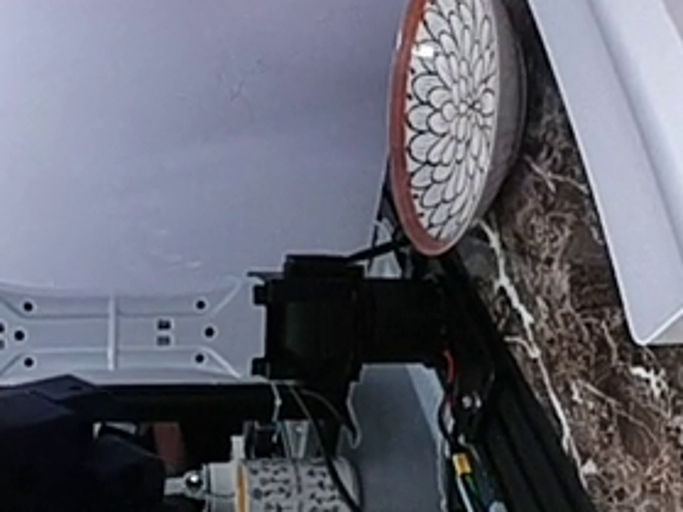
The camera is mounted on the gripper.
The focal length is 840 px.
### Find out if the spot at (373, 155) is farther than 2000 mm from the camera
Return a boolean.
False

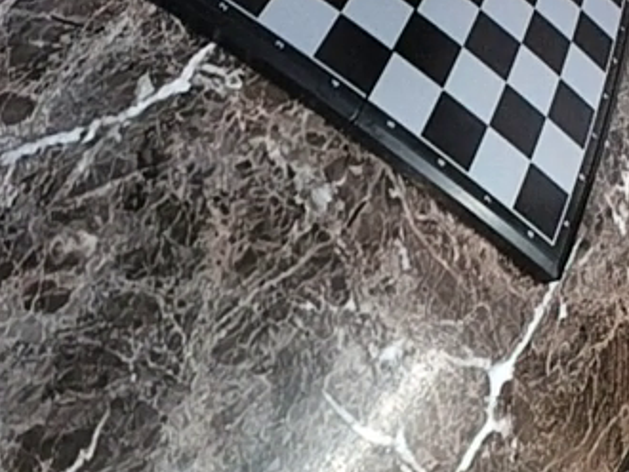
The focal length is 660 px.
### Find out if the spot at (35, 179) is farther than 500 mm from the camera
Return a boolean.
False

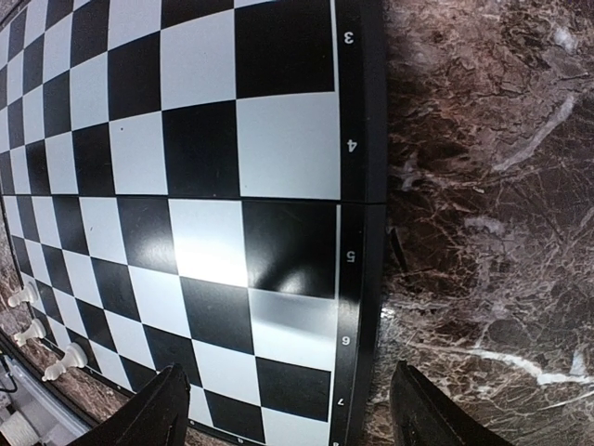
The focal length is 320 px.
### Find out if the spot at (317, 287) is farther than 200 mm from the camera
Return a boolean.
False

